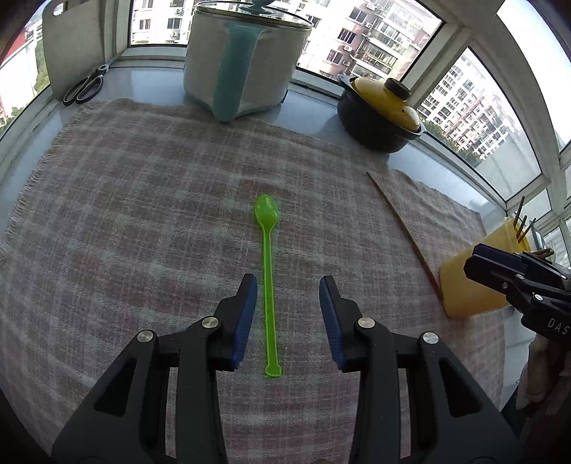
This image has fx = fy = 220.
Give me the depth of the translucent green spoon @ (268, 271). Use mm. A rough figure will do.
It's about 191 mm away.
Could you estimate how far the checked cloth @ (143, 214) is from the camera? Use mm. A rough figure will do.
About 175 mm.
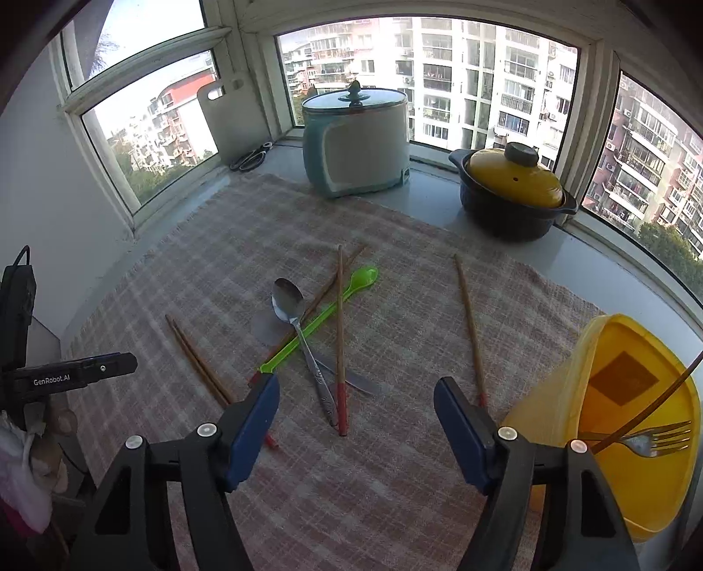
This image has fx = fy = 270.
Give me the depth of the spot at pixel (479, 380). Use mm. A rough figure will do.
It's about 225 mm away.
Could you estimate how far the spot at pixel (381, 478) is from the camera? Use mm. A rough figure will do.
About 190 mm.
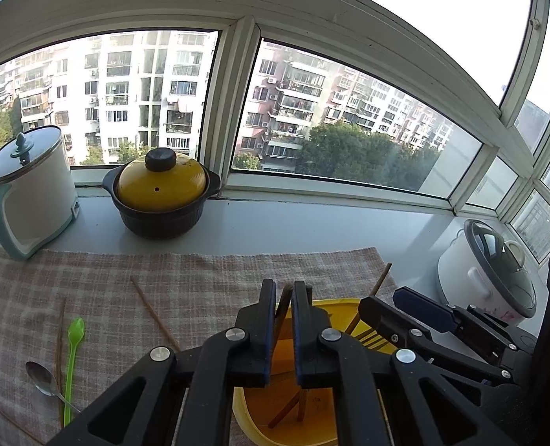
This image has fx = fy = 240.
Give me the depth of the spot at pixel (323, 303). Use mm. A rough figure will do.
It's about 191 mm away.
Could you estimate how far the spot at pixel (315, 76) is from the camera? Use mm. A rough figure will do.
About 398 mm.
